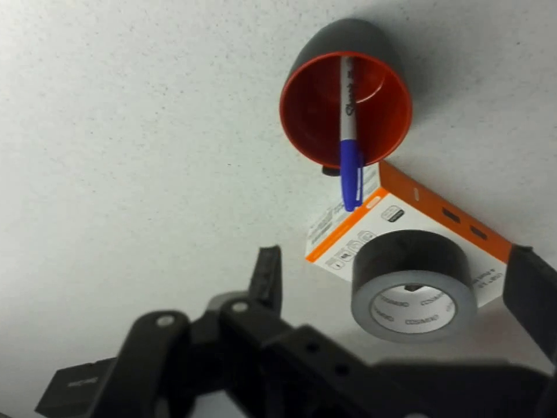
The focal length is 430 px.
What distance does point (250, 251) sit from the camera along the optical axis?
51.7 cm

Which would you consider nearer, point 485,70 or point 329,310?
point 485,70

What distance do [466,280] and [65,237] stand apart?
18.69 inches

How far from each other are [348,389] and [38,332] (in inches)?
31.55

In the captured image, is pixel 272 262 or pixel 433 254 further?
pixel 433 254

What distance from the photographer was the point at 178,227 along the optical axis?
51.1cm

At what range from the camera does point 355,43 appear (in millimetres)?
268

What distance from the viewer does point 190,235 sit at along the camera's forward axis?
51.7 centimetres

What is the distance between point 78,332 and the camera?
2.369ft

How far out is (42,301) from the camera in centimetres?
67.1

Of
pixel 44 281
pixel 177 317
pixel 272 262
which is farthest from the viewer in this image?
pixel 44 281

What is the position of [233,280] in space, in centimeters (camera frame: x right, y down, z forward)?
(-5.8, 9.3, 56.1)

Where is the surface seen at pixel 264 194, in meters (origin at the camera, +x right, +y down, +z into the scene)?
(-0.014, -0.016, 0.453)

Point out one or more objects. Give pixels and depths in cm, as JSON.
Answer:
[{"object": "marker", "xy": [349, 168], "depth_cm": 29.7}, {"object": "mug", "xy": [316, 116], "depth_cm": 34.1}]

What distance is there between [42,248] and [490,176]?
0.550 meters

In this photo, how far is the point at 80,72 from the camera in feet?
1.297

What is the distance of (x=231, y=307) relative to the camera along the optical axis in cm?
11.6

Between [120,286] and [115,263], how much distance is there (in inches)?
1.94
